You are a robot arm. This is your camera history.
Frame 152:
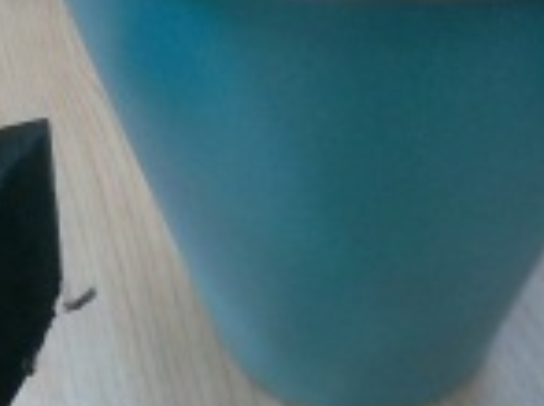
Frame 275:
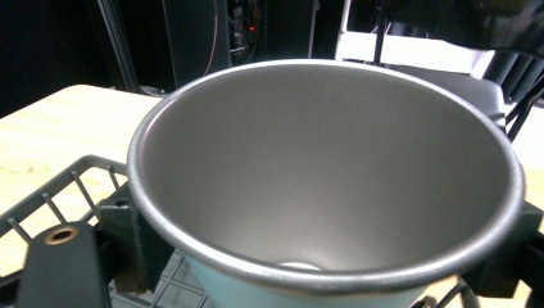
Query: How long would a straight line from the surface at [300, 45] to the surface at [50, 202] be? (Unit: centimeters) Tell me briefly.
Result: Straight line: 157.3 centimeters.
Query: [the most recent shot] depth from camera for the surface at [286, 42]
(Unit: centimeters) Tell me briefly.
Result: Around 159.3 centimeters.
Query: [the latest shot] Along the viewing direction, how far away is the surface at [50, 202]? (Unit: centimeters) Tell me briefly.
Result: The depth is 16.4 centimeters.
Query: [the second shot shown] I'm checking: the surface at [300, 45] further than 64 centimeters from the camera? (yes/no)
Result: yes
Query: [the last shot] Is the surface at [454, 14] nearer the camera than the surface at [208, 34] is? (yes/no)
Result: yes
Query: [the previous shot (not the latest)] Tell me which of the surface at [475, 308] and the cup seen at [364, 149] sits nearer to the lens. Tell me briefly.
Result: That's the cup seen at [364, 149].
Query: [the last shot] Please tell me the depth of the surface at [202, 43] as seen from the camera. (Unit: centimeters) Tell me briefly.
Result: I'd estimate 120.4 centimeters.
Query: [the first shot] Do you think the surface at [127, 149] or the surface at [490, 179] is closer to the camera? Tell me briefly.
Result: The closer one is the surface at [490, 179].
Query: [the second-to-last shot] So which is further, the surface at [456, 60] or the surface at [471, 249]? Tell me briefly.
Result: The surface at [471, 249] is farther.
